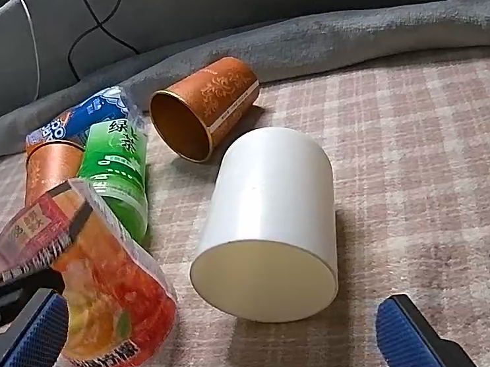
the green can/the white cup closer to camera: the white cup
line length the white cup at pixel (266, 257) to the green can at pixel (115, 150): 19 cm
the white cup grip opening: 6 cm
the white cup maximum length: 11 cm
